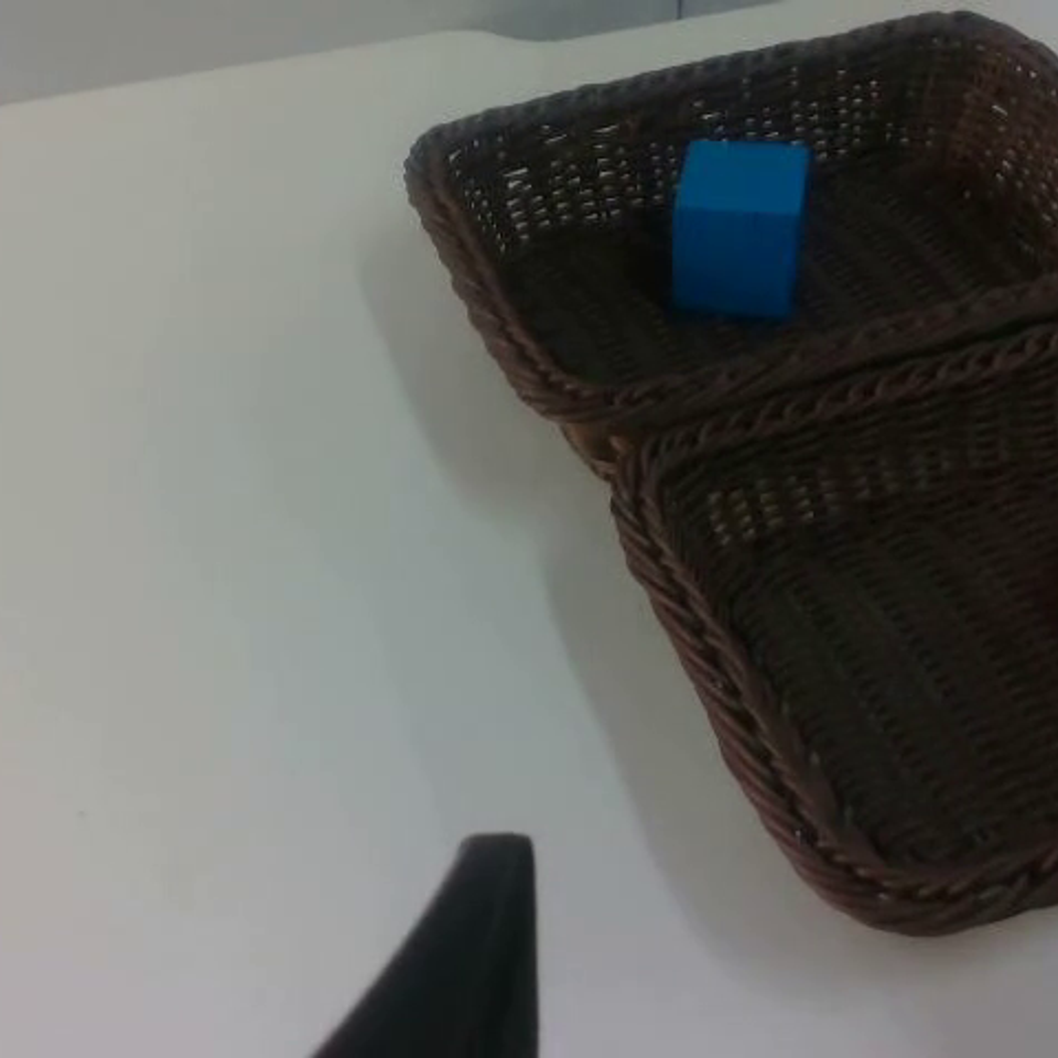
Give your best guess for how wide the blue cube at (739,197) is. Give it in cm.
roughly 5.1 cm

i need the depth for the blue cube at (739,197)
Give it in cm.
Maybe 53.2 cm.

